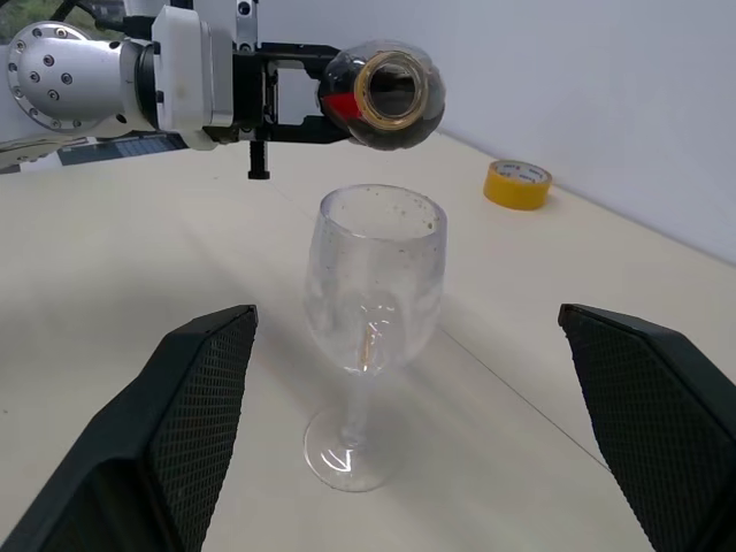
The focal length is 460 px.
* **the yellow tape roll near (x=518, y=184) aperture needed:** 0.080 metres
* **the yellow tape roll near (x=518, y=184) distance to camera:** 0.590 metres
